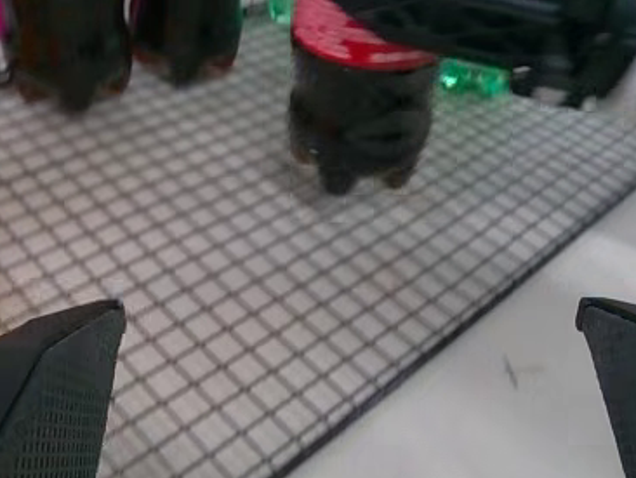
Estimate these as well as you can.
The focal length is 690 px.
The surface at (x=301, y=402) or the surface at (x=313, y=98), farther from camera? The surface at (x=313, y=98)
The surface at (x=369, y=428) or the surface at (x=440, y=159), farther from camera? The surface at (x=440, y=159)
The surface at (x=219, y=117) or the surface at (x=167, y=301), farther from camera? The surface at (x=219, y=117)
